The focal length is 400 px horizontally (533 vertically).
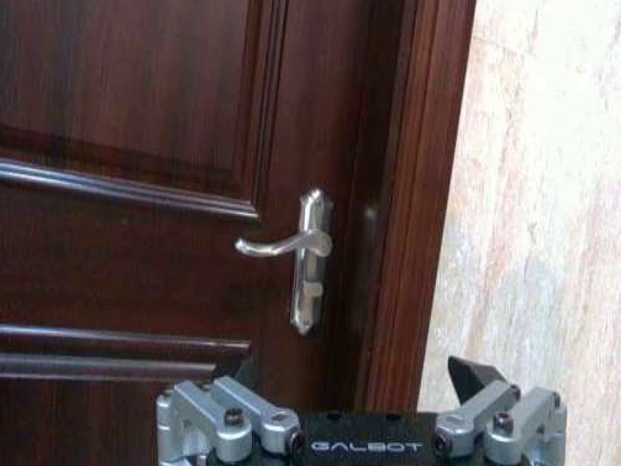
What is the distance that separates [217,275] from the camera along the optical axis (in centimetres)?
50.9

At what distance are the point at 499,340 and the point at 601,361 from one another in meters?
0.194

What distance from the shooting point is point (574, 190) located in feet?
1.683

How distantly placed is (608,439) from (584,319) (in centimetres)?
16.5

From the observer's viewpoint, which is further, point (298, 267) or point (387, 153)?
point (298, 267)

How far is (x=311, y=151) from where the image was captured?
520mm

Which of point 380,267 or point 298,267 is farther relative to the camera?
point 298,267

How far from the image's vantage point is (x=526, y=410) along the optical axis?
128mm

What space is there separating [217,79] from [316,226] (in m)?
0.180

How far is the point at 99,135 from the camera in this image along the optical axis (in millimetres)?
462

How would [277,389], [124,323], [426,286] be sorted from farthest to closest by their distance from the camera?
[277,389], [124,323], [426,286]

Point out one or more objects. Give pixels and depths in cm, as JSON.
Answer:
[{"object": "door handle", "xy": [291, 247], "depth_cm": 48.0}]

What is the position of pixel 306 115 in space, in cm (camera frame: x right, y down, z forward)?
(-0.3, -11.3, 51.3)

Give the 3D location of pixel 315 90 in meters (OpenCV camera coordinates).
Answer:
(0.008, -0.137, 0.512)

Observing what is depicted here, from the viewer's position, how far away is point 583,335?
0.546 meters

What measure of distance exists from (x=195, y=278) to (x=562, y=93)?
0.497 meters

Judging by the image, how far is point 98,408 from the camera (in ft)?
1.624

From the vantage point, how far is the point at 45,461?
488 millimetres
